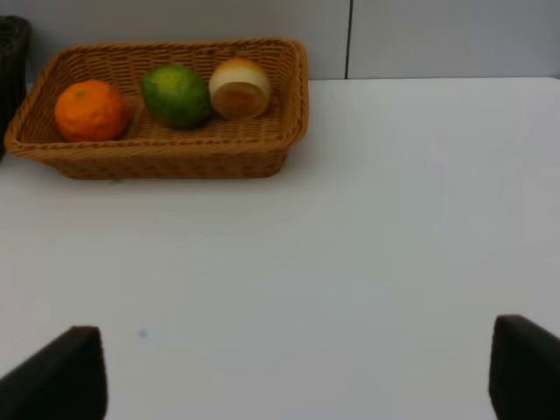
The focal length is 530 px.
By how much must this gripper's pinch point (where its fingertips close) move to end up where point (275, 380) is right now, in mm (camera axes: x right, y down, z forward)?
(-7, 93, 274)

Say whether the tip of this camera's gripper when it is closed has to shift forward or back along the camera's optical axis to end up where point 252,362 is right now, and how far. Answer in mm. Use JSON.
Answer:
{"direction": "forward", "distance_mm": 284}

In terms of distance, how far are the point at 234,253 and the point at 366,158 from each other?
183mm

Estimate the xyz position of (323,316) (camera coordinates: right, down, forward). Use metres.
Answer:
(0.036, 0.083, 0.429)

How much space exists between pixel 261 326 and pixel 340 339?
6.4 cm

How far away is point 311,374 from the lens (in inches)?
15.52

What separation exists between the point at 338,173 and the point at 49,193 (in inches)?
11.83

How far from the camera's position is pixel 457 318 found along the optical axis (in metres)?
0.421

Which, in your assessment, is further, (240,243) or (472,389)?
(240,243)

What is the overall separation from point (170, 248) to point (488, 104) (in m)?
0.401

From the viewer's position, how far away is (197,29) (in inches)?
25.07

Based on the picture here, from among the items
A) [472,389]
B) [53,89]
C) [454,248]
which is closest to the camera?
[472,389]

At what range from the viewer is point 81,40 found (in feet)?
2.167

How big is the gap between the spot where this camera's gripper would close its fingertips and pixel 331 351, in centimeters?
29.9

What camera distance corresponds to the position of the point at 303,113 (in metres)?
0.525

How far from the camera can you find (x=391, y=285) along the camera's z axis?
446 mm

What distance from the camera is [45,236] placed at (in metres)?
0.510

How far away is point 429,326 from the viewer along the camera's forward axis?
16.43 inches

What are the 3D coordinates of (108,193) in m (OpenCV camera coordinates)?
(-0.176, -0.021, 0.546)

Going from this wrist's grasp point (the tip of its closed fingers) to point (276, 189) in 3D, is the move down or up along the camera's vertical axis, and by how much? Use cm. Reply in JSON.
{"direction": "up", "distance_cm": 5.6}

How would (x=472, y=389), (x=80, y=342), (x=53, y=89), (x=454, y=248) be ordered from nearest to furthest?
(x=80, y=342)
(x=472, y=389)
(x=454, y=248)
(x=53, y=89)

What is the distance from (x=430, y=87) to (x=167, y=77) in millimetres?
316

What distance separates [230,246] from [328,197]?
112 millimetres

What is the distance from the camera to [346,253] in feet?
1.555

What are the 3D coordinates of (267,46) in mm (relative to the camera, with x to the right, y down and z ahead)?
(-14, -197, 624)

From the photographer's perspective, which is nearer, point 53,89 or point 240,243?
point 240,243
